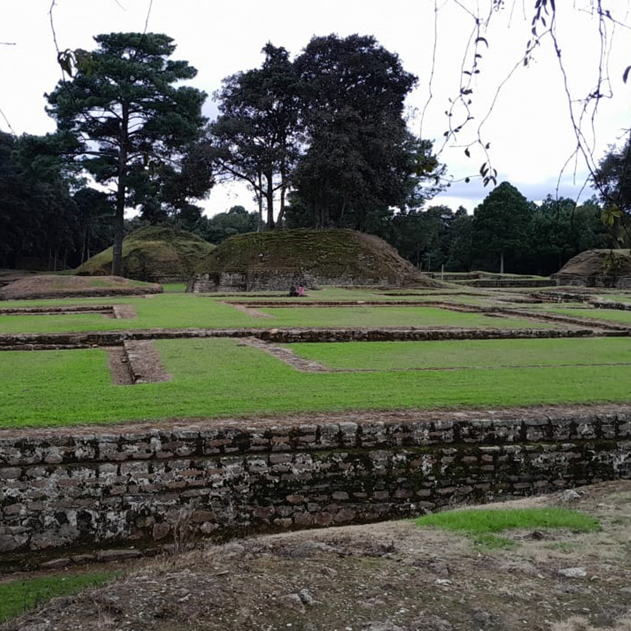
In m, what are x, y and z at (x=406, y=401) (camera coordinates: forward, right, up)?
(5.75, 0.84, -0.80)

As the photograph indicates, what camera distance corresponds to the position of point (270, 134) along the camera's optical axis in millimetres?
32594

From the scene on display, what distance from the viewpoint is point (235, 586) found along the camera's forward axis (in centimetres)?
321

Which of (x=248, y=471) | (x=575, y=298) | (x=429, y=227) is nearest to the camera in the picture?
(x=248, y=471)

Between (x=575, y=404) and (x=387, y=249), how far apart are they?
2760 centimetres

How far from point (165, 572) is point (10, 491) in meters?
1.60

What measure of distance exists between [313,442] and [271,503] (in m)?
0.56

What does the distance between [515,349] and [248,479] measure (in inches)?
242

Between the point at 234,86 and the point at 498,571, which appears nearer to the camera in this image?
the point at 498,571

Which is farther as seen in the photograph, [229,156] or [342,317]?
[229,156]

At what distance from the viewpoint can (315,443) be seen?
489 centimetres

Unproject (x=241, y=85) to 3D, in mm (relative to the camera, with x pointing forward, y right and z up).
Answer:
(32438, -3861, 12080)

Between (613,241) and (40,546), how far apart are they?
13.5ft

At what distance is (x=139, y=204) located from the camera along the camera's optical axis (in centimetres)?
3011

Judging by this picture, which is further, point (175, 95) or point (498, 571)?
point (175, 95)

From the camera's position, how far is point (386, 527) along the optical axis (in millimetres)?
4266

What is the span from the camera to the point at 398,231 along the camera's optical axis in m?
45.5

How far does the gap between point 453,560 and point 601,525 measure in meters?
1.20

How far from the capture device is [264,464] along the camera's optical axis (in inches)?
188

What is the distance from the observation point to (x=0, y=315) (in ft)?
48.5

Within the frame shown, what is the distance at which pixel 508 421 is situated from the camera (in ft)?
17.3

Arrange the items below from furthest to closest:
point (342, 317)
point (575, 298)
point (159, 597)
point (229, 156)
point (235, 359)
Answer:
point (229, 156), point (575, 298), point (342, 317), point (235, 359), point (159, 597)

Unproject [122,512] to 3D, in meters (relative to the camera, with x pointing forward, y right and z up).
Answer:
(4.47, -1.40, -1.42)
